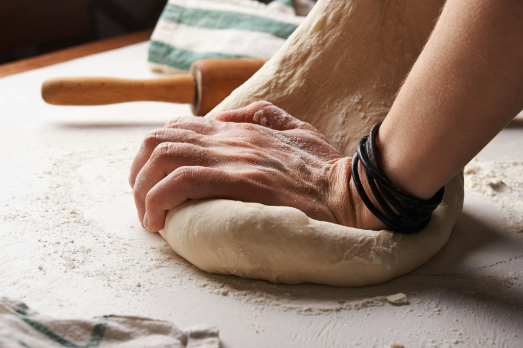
Could you estimate how far the black bracelet is from the camera?
[A] 0.085 m [B] 0.164 m [C] 0.317 m
C
What's the z-distance of the spot at pixel (305, 47) from the camera?
[A] 0.438 m [B] 0.251 m
A
I need the actual distance from the spot at pixel (46, 256) to the black bracelet at pixel (388, 193), not the on-screen one.
[A] 0.367 m [B] 0.700 m [C] 0.192 m
C
i need the depth for the spot at pixel (118, 270)
[A] 0.320 m [B] 0.207 m
A
camera to the spot at pixel (305, 229) distance pls
[A] 0.182 m [B] 0.109 m [C] 0.304 m
C
Find the depth of the spot at pixel (46, 256).
[A] 0.040 m [B] 0.081 m [C] 0.163 m [D] 0.329 m
D
